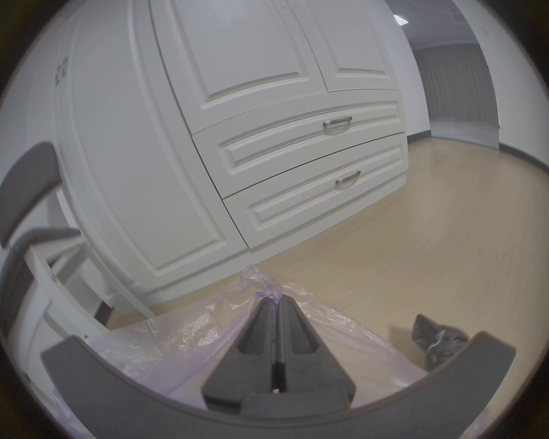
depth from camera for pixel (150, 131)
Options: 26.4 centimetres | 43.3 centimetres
26.4 centimetres
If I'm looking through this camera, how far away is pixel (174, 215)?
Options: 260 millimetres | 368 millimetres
368 millimetres
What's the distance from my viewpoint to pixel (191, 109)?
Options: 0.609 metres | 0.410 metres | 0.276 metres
0.276 metres
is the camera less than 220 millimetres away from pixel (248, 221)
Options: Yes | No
No
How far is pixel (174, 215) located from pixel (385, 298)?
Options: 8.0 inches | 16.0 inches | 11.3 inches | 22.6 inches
22.6 inches
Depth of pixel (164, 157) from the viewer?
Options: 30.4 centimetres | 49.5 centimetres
30.4 centimetres
